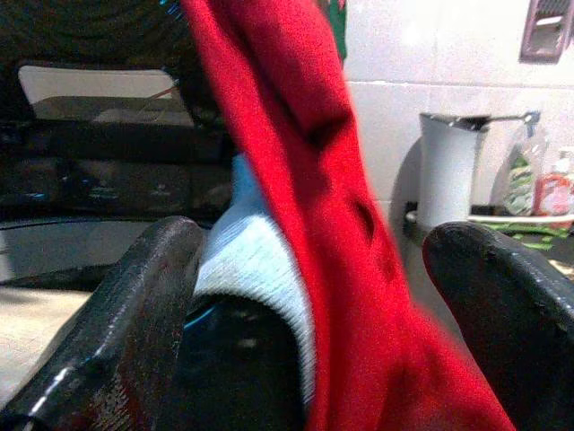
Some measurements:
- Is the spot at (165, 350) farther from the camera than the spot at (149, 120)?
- no
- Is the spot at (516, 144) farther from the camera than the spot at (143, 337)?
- yes
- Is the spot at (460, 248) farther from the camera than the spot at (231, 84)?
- no
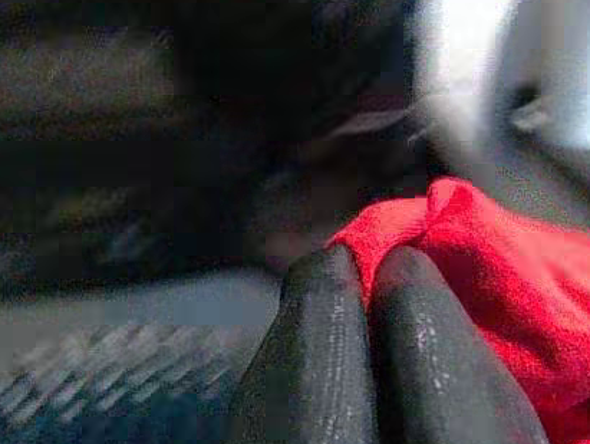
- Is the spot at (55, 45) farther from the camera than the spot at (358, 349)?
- yes
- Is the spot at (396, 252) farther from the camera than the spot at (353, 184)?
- no
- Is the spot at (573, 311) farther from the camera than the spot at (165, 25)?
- no
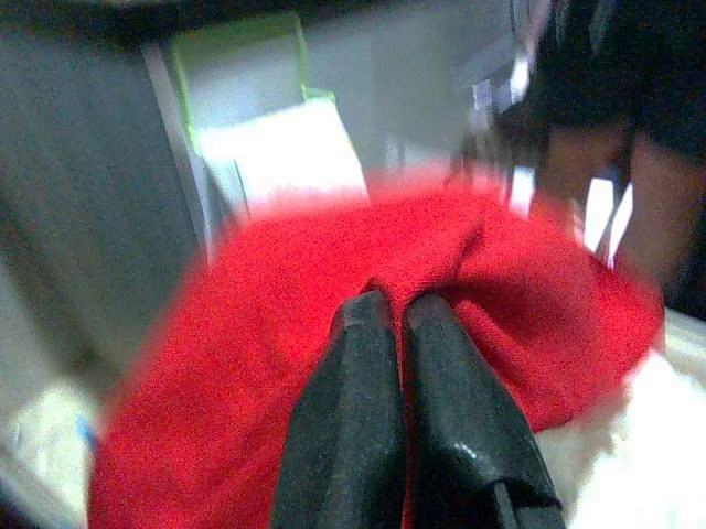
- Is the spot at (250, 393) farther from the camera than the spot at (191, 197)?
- no
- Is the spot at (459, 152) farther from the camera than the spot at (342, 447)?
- yes
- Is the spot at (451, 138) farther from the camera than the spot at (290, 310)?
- yes
